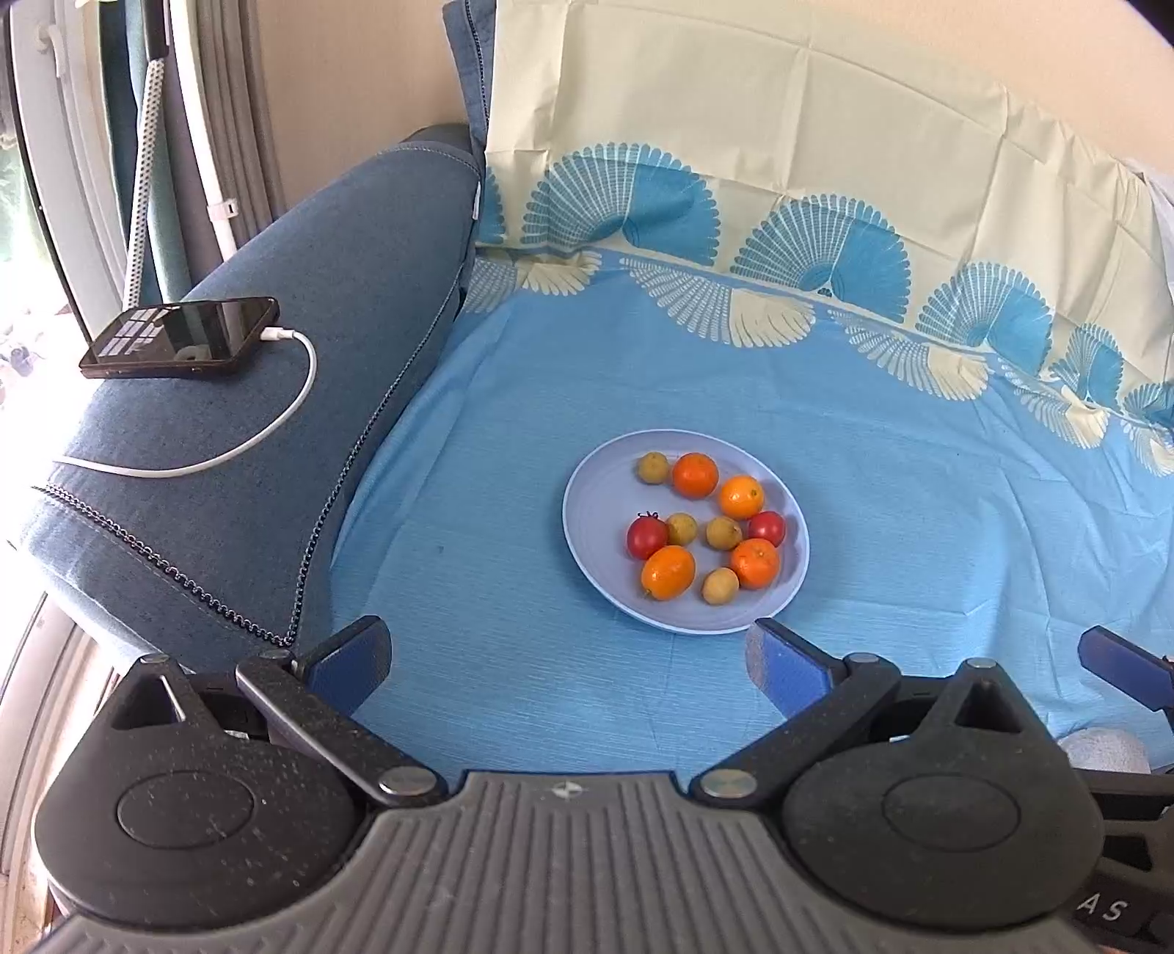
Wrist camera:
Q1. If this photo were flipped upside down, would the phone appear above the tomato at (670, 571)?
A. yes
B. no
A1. B.

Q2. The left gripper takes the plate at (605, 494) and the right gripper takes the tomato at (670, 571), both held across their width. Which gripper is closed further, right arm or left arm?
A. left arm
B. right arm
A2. B.

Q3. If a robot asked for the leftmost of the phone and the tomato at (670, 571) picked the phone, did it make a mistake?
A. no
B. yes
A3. A.

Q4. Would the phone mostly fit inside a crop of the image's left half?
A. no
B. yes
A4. B.

